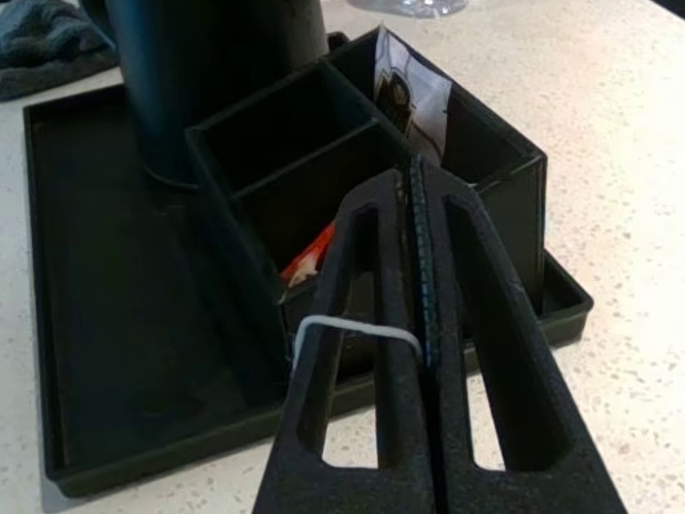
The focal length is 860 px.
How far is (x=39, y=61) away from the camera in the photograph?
0.688m

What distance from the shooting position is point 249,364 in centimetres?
39.5

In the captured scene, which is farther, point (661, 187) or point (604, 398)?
point (661, 187)

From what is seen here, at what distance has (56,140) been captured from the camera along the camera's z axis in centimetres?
59.9

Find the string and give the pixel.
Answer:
(355, 328)

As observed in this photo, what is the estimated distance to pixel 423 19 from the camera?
2.297 feet

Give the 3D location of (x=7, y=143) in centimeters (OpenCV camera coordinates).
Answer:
(-23.9, -8.1, 60.8)

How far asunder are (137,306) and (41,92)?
309mm

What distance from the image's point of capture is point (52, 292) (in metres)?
0.456

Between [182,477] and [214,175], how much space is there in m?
0.144

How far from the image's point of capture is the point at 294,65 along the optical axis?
49.3cm

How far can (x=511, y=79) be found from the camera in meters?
0.596

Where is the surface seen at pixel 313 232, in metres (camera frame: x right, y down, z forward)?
(-0.014, -0.012, 0.413)

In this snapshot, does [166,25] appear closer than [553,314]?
No

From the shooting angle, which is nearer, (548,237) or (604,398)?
(604,398)

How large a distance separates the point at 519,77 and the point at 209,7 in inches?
9.44

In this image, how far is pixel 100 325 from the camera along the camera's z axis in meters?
0.429
